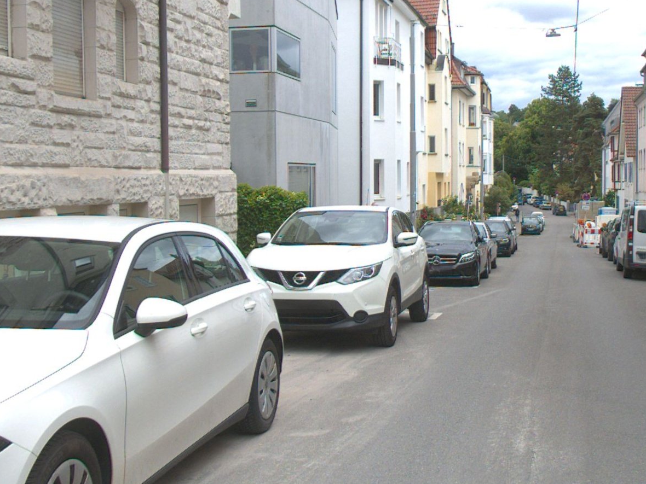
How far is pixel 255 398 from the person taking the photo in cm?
579

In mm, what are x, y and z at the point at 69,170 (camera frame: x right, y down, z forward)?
(-3024, -817, 10743)

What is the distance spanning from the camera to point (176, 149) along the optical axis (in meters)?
13.7

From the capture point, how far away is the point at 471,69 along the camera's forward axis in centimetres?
7318

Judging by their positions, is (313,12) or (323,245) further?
(313,12)

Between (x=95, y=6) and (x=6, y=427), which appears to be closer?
(x=6, y=427)

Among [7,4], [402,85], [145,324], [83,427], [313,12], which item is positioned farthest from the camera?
[402,85]

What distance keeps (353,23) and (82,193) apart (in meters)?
26.5

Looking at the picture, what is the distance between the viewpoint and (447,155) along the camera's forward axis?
58615 millimetres

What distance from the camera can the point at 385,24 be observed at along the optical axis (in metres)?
39.2

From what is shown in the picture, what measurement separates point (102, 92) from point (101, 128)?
45cm

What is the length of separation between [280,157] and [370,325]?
1350cm

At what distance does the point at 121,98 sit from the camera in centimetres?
1200

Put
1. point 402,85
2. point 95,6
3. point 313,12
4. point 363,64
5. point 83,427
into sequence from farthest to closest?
1. point 402,85
2. point 363,64
3. point 313,12
4. point 95,6
5. point 83,427

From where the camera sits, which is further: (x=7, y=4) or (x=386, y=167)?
(x=386, y=167)

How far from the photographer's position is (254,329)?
559 centimetres

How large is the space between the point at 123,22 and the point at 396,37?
31.1 m

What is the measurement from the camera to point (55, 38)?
418 inches

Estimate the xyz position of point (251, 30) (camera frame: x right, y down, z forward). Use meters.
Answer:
(-1.80, -5.12, 22.34)

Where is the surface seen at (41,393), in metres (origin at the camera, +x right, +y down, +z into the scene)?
(-1.05, 0.54, 3.39)

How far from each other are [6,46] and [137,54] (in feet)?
9.14

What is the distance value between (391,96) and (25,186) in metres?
28.5

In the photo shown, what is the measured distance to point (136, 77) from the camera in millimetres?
12532
